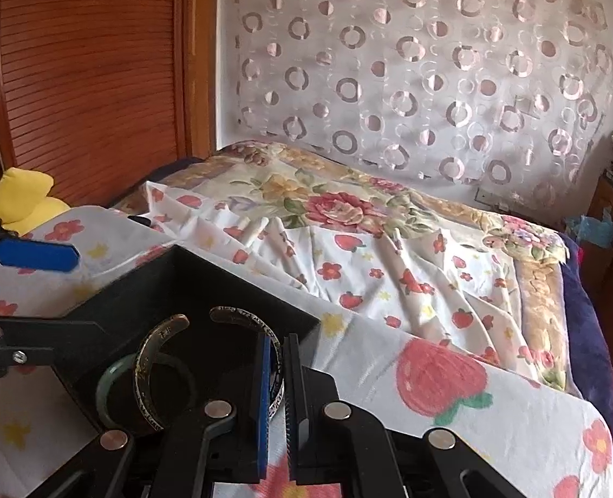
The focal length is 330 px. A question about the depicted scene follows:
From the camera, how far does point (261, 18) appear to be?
5.541 ft

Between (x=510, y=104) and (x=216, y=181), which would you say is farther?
(x=510, y=104)

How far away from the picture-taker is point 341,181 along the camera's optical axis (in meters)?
1.205

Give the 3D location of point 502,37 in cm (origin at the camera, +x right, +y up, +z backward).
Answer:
(105.5, 110.5, -126.0)

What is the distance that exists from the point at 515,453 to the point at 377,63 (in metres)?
1.886

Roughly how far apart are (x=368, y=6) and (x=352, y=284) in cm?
160.7

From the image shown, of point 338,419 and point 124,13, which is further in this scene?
point 124,13

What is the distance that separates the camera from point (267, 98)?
6.463 feet

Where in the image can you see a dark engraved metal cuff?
(151, 373)

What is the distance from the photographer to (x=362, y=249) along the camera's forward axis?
845 millimetres

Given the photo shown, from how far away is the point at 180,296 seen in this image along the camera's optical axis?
0.241 meters

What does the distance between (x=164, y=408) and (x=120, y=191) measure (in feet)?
3.332

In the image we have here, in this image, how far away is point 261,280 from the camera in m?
0.298

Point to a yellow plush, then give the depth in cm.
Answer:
[19,199], 47.5 cm

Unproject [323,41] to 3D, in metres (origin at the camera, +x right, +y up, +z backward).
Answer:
(0.120, 1.197, -1.660)

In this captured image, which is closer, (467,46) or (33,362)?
(33,362)

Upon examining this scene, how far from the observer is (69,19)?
566mm

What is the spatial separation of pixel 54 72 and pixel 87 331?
91.4 centimetres

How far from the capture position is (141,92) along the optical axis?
3.070 ft
